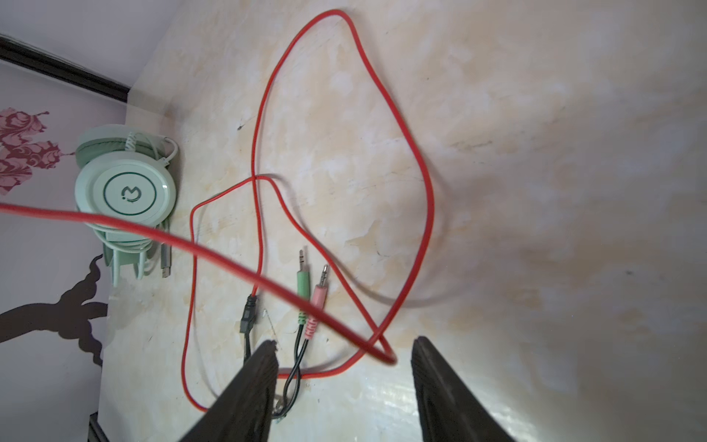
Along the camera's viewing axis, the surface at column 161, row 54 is 0.484 m out.
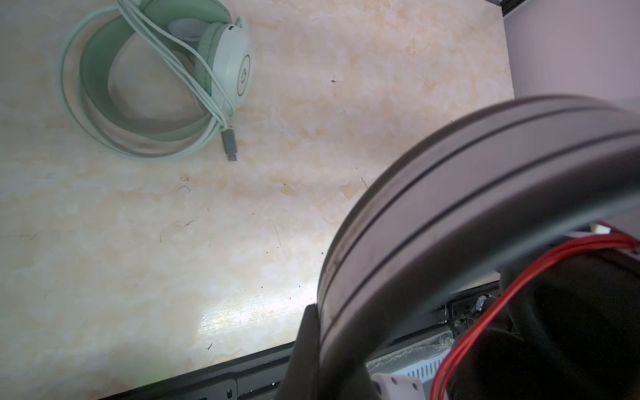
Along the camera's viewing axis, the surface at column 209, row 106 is 0.273 m out.
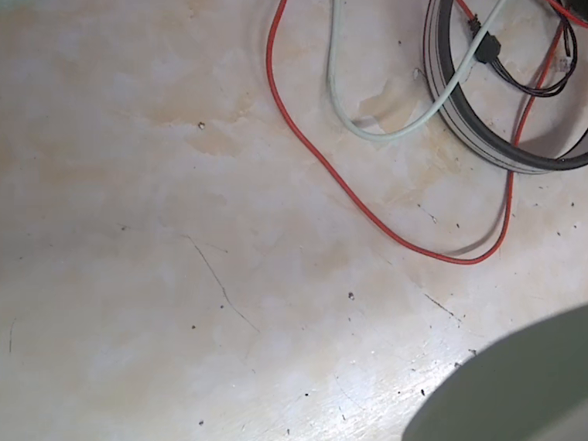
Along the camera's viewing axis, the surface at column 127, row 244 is 0.286 m out.
